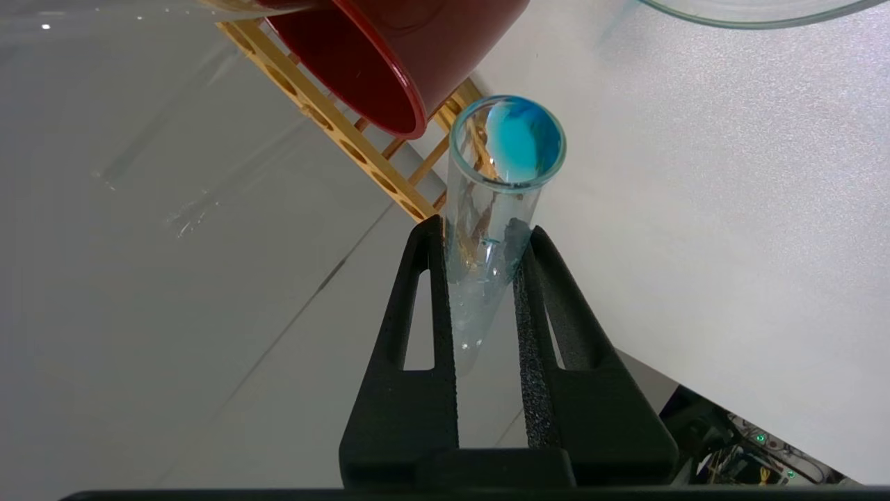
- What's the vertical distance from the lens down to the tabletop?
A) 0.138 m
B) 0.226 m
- A)
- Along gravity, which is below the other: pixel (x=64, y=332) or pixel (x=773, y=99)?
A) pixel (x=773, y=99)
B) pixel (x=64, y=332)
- A)
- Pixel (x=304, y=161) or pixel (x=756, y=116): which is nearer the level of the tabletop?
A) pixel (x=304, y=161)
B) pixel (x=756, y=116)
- B)
